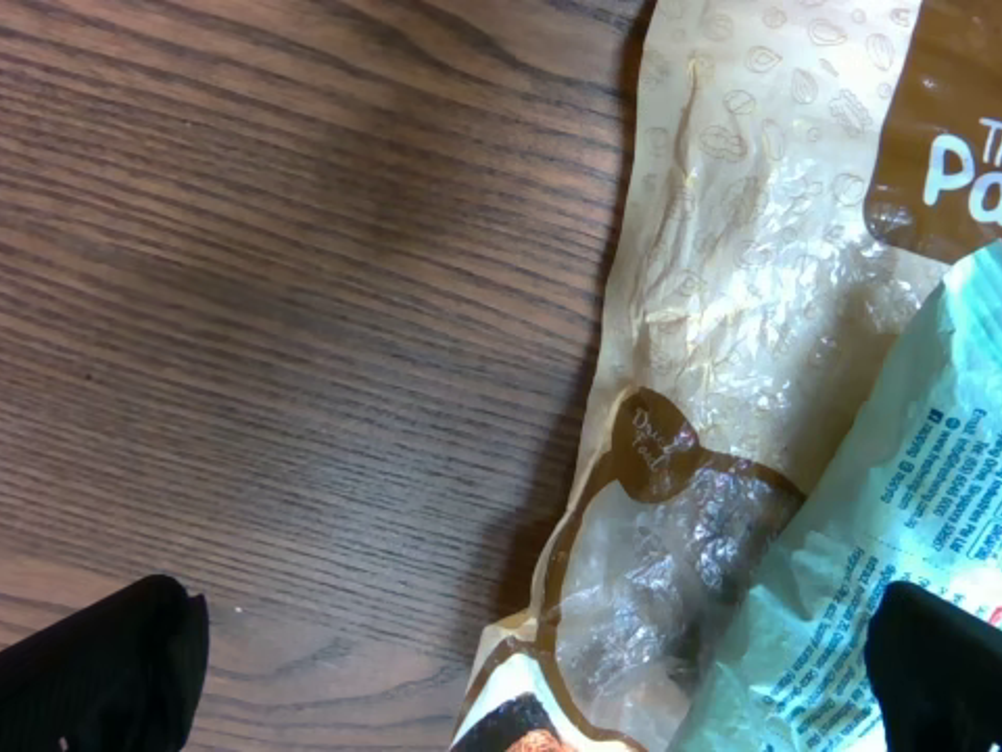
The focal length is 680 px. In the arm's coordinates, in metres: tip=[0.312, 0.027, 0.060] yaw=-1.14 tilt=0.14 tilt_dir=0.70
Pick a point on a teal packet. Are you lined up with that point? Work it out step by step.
Teal packet: at (1000, 452)
Spot straight below the gripper: (526, 425)
Gap right in the image ~ 0.067 m
Gap up in the image ~ 0.023 m (measured in the arm's xy plane; from this camera angle, the point appears below the landing spot)
Image right, in the arm's axes = (cos(yaw), sin(yaw)) = (cos(-1.14), sin(-1.14)) = (0.418, -0.909)
Image up, in the arm's axes = (-sin(yaw), cos(yaw)) = (0.909, 0.418)
Move = gap right * image right + gap up * image up = 0.067 * (0.418, -0.909) + 0.023 * (0.909, 0.418) = (0.049, -0.051) m
Goal = tip + move = (0.312, 0.027) + (0.049, -0.051) = (0.361, -0.024) m
Distance to move = sqrt(0.049**2 + (-0.051)**2) = 0.071 m
Lined up (within 0.02 m)? 0.071 >= 0.02, so no
